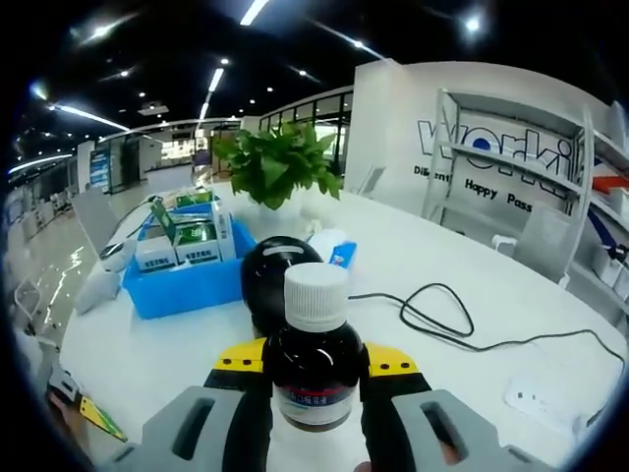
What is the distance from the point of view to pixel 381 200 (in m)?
2.91

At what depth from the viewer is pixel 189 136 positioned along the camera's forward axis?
4.73 m

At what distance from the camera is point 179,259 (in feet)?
0.92

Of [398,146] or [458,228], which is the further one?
[398,146]

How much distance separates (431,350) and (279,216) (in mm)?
588

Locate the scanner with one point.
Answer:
(279, 283)

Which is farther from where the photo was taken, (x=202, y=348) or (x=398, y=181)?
(x=398, y=181)

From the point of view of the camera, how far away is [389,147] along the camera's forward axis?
258.4 cm

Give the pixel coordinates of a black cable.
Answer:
[441, 324]

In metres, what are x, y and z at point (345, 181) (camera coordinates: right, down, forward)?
(0.362, -0.989, 3.244)

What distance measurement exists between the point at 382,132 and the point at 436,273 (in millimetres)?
2617

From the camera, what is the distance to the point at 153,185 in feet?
10.00

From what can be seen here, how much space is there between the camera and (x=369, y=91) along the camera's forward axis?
2.40 meters

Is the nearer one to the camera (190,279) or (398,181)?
(190,279)

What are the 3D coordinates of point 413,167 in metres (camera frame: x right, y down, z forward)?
(1.169, -0.974, 2.397)

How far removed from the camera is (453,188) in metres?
2.00

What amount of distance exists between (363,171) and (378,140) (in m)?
0.54

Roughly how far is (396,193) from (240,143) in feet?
8.38

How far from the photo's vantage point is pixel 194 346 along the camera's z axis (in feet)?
0.68

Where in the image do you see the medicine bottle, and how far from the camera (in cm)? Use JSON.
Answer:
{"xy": [315, 358], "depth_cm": 7.6}
